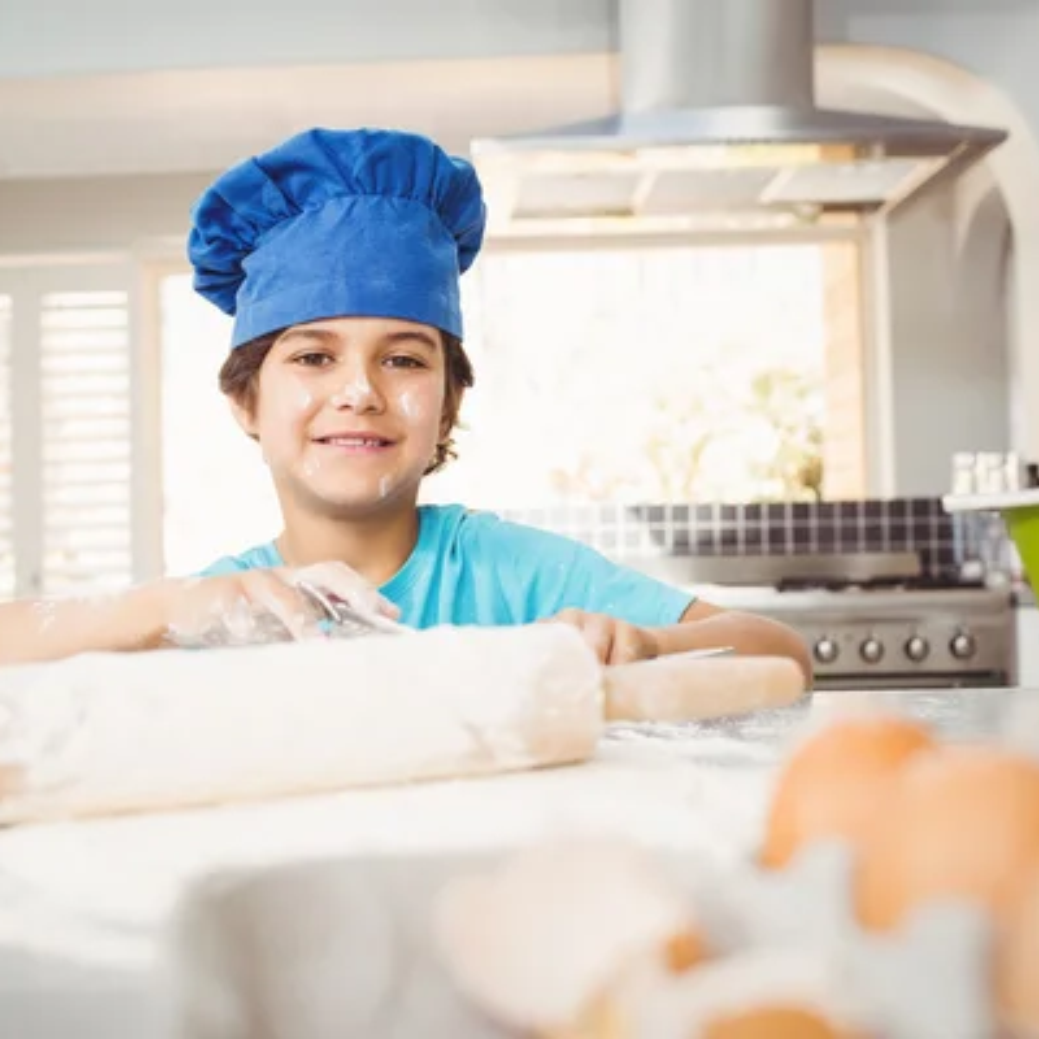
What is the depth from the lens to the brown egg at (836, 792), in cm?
33.3
